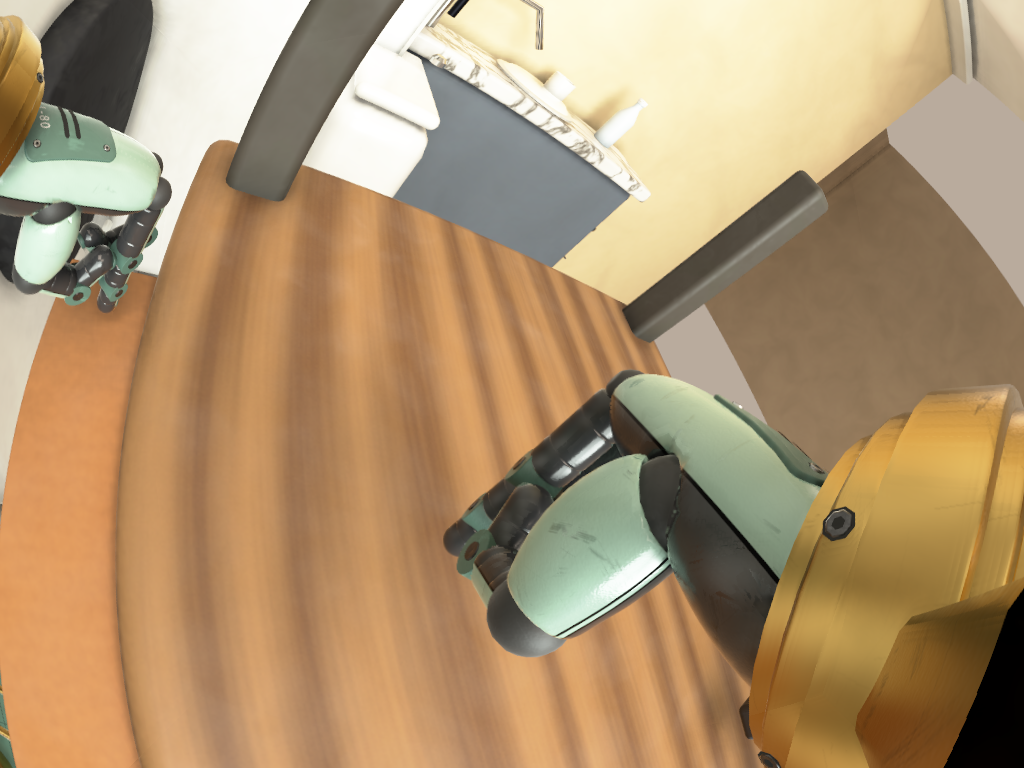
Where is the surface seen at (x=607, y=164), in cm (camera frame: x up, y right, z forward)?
(64.5, 28.0, 122.5)

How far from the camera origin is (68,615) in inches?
4.19

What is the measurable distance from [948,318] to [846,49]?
3.627 m

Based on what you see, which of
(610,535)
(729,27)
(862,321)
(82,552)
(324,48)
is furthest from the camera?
(862,321)

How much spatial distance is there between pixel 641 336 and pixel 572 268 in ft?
4.937

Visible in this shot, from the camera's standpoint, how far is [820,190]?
0.418 m

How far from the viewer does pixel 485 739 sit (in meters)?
0.186

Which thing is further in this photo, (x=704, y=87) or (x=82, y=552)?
(x=704, y=87)

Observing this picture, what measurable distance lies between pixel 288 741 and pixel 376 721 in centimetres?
4.3

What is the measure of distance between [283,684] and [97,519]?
10.9cm

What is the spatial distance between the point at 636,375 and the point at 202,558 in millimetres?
183

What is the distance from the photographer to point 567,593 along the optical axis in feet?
0.249

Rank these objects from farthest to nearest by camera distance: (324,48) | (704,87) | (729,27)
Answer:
(704,87) → (729,27) → (324,48)

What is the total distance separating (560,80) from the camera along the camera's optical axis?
110.0cm

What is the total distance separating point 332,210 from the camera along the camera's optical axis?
0.325 meters

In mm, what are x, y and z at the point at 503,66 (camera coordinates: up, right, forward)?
(835, -22, 1009)

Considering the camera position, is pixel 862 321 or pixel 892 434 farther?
pixel 862 321

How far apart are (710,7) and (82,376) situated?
1.686 meters

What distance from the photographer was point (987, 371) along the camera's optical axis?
8.848 ft

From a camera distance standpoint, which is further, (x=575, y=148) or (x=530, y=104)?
(x=575, y=148)

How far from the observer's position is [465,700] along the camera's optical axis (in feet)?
0.636

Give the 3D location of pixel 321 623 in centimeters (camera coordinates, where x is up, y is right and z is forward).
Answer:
(-10.7, -8.5, 17.4)

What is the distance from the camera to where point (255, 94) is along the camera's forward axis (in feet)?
2.323
